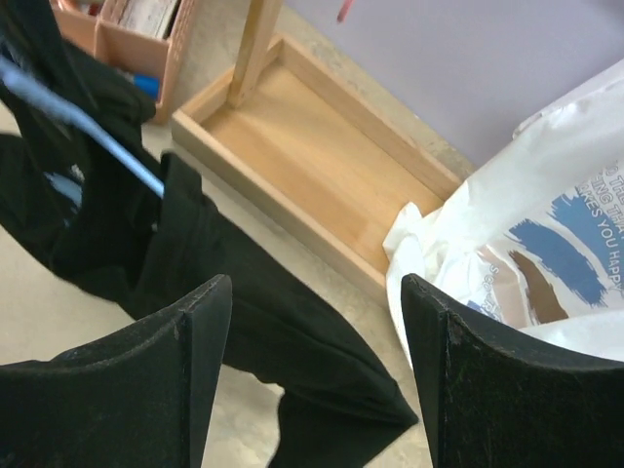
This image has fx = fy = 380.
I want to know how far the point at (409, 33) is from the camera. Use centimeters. 59.7
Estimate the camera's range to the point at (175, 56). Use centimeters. 51.1
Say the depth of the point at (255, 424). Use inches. 17.9
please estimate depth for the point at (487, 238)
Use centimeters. 58.2
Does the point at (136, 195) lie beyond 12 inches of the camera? No.
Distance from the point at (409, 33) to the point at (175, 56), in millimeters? 355
